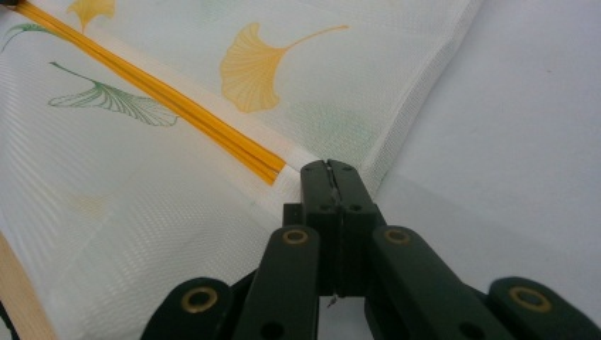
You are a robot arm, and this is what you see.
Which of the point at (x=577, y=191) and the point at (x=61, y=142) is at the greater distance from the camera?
point at (x=61, y=142)
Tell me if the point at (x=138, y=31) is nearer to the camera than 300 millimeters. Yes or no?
yes
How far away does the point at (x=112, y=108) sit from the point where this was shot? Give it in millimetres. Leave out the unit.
163
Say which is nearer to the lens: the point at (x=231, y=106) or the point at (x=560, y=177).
point at (x=560, y=177)
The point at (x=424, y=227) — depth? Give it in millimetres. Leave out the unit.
87
